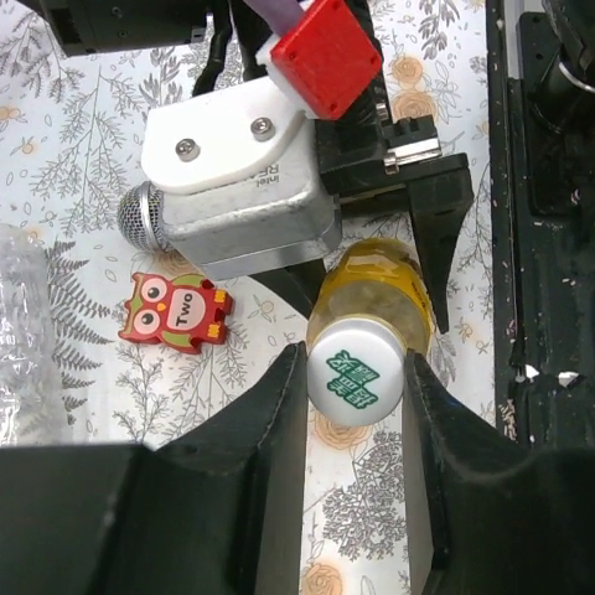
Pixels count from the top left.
Query: Tell me whether the red owl sticker has to head closer to the camera or farther from the camera to reach the white cap at (x=356, y=358).
Result: Closer
Query: Against the red owl sticker, is the bottle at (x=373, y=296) positioned right or left in this shot?
Result: Right
Query: Measured from the camera, is the red owl sticker closer or farther than the bottle?
Result: Farther
